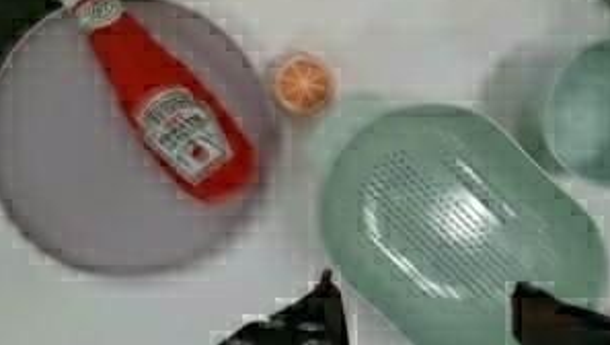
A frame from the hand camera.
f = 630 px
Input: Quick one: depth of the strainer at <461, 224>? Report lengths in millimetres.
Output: Approx. 545 millimetres.
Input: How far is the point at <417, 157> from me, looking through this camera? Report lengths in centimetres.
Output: Approx. 54.7 centimetres.
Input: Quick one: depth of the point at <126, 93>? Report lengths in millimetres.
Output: Approx. 533 millimetres.
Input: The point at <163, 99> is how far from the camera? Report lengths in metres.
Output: Approx. 0.519 metres.
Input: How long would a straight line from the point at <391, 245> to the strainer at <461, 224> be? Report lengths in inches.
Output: Approx. 2.5 inches.
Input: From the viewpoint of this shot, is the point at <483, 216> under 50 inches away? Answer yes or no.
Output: Yes.
